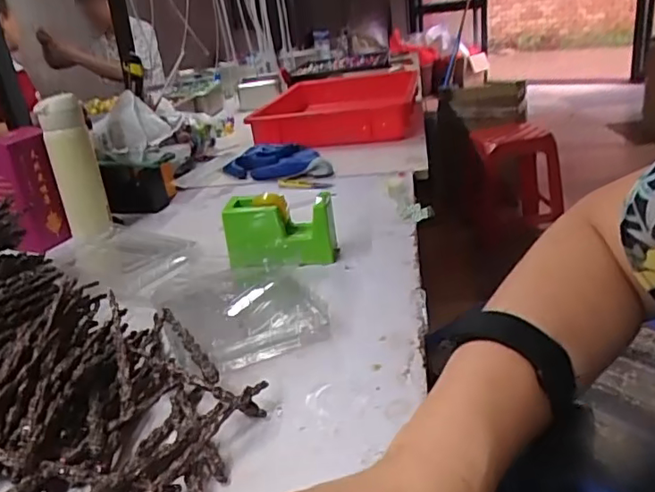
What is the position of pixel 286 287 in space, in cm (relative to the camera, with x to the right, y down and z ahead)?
(-4.3, 4.3, 58.6)

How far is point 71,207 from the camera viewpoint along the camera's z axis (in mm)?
815

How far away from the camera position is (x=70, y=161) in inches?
31.00

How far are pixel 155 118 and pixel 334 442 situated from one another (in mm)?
845

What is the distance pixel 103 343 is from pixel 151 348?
4.6cm

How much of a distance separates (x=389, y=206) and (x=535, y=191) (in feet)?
6.157

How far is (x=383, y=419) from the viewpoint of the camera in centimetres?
42.3

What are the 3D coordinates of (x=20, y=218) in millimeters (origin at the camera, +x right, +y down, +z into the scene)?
(-436, -39, 775)

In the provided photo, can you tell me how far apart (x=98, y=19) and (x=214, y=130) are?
127.5cm

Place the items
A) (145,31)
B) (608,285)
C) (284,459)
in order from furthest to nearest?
(145,31) → (284,459) → (608,285)

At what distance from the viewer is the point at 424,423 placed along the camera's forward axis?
288 millimetres

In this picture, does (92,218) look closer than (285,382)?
No

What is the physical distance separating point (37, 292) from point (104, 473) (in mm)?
211

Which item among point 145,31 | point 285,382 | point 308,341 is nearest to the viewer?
point 285,382

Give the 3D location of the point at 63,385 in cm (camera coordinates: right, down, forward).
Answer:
(-20.6, 10.9, 42.8)

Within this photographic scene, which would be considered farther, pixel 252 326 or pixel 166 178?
pixel 166 178

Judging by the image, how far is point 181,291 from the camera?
25.26 inches

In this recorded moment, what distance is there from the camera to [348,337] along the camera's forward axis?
52.0 centimetres

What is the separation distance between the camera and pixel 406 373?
469mm

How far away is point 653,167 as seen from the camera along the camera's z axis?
0.355 m

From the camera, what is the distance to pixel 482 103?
257.3cm

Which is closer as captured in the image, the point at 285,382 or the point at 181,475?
the point at 181,475

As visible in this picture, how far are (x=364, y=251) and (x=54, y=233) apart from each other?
462 millimetres
